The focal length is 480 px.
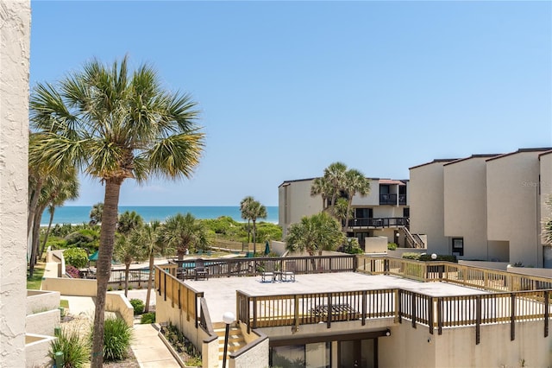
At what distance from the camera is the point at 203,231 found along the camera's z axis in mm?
27484

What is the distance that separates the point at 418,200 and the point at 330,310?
93.0ft

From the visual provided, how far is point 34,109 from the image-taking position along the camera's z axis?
10.1 m

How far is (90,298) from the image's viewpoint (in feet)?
84.5

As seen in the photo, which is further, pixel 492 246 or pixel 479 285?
pixel 492 246

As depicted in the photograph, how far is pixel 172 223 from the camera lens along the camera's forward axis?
27266 mm

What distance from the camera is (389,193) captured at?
53.2 metres

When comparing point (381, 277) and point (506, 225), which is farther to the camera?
point (506, 225)

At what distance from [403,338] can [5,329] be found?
1263 centimetres

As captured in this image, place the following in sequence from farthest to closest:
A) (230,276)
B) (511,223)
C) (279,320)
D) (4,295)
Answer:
1. (511,223)
2. (230,276)
3. (279,320)
4. (4,295)

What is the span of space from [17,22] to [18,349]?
1.78m

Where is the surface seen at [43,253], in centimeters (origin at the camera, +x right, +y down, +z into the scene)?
(-2175, 650, 4509)

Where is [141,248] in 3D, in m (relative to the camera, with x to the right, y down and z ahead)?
(-7.72, 3.70, 27.73)

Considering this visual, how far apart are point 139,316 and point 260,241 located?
150 ft

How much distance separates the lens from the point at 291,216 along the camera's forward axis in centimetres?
5506

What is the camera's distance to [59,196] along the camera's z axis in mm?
34469

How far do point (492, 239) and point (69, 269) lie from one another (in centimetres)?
2820

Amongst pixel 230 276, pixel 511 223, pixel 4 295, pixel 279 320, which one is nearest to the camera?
pixel 4 295

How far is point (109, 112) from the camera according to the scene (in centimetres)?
1042

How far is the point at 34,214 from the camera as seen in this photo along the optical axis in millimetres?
23984

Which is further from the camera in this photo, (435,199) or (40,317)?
(435,199)

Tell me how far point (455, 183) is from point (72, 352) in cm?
2946

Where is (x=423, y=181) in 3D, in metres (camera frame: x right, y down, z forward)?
(11.92, -0.17, 38.84)
